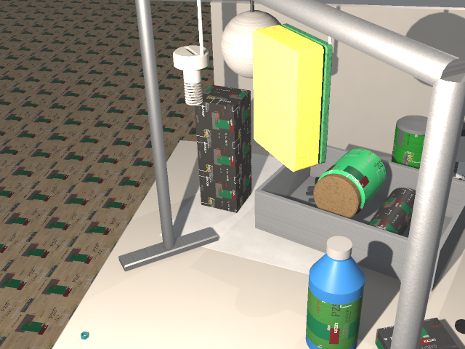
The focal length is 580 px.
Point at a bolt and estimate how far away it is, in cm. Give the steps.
Position in the image: (192, 71)
Endpoints: (191, 46), (191, 105)
Size in the image = 105 - 46 = 59 px
True size ≈ 6.3 cm
Distance = focal length · true size / size in the image = 580 · 6.3 / 59 = 61.9 cm
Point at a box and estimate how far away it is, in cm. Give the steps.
Position in the image: (224, 147)
Endpoints: (222, 86), (224, 209)
Size in the image = √((224 - 222)² + (209 - 86)²) = 123 px
True size ≈ 21.6 cm
Distance = focal length · true size / size in the image = 580 · 21.6 / 123 = 101.9 cm
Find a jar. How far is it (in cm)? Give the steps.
Position in the image: (349, 183)
Endpoints: (331, 165), (368, 202)
Size in the image = √((368 - 331)² + (202 - 165)²) = 52 px
True size ≈ 8.2 cm
Distance = focal length · true size / size in the image = 580 · 8.2 / 52 = 91.5 cm
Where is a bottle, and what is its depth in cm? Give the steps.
Position in the image: (334, 298)
Endpoints: (308, 291), (363, 294)
Size in the image = √((363 - 308)² + (294 - 291)²) = 55 px
True size ≈ 6.5 cm
Distance = focal length · true size / size in the image = 580 · 6.5 / 55 = 68.5 cm
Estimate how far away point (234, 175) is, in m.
0.988
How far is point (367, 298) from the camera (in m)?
0.841
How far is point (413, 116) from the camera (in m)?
1.089
